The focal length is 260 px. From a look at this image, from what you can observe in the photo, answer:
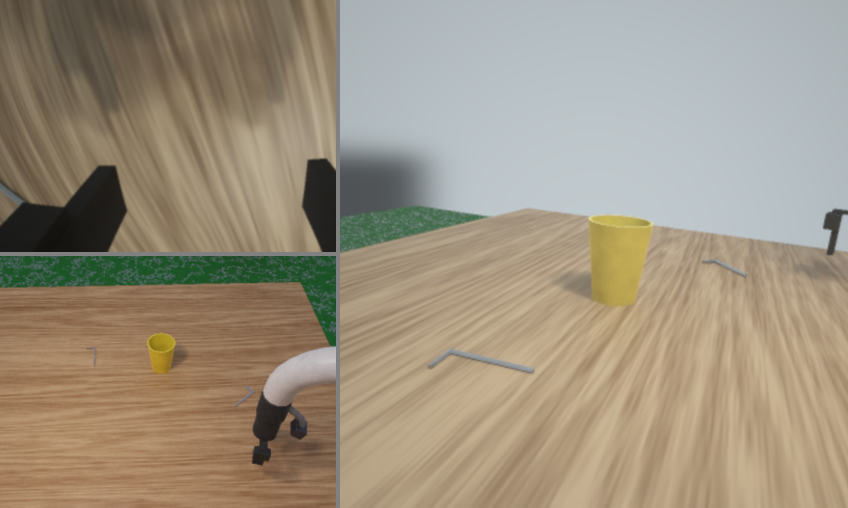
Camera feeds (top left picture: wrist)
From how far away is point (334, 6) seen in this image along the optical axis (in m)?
0.105

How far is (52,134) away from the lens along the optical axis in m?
0.164

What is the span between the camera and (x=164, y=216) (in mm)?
170

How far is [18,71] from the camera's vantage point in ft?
0.504

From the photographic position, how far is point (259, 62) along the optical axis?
0.125 meters

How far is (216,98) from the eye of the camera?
0.445 ft

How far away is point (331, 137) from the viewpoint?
130 mm

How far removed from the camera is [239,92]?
13.2 centimetres

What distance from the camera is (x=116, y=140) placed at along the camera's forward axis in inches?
6.12

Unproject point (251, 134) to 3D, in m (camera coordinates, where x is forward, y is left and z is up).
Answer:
(0.139, -0.047, -0.005)
